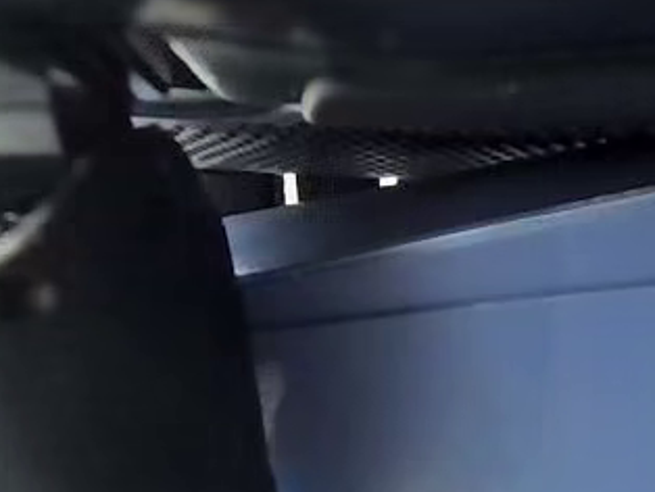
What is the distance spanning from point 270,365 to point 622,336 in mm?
39

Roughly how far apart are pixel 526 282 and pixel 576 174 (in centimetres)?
1.2

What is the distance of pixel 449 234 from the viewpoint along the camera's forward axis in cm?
6.0

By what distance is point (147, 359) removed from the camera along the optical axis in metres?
0.06

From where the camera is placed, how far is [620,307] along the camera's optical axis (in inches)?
2.24

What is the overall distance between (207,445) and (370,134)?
35mm

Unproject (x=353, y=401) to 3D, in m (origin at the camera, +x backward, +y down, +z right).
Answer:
(-0.070, 0.018, 0.003)

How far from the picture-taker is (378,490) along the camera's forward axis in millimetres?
75

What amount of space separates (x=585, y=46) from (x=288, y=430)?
52mm

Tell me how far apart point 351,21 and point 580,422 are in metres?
0.04

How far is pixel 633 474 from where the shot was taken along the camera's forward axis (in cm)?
6.3

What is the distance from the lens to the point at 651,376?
58mm

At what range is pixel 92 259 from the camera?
0.06 m

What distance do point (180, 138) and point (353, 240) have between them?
2.1 centimetres

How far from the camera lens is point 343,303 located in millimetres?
67

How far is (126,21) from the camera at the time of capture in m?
0.05

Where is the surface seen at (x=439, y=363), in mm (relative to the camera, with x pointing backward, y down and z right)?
(-65, 12, 12)

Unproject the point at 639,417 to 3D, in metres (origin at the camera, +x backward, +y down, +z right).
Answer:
(-0.060, 0.018, 0.032)
